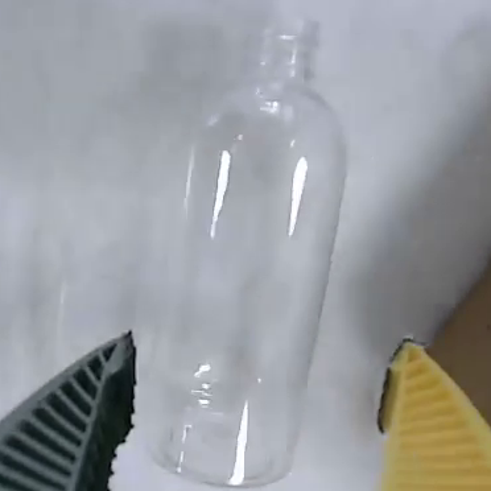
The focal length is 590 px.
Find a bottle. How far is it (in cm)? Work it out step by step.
Location: (252, 234)
Opposite edges: (206, 483), (288, 24)
Apparent span = sqrt((288 - 206)**2 + (483 - 24)**2) = 466 px
True span ~ 13.7 cm
Distance = focal length * true span / apparent span = 590 * 13.7 / 466 = 17.3 cm
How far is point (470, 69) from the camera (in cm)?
17.0
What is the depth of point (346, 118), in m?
0.169
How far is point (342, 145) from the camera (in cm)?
17.0
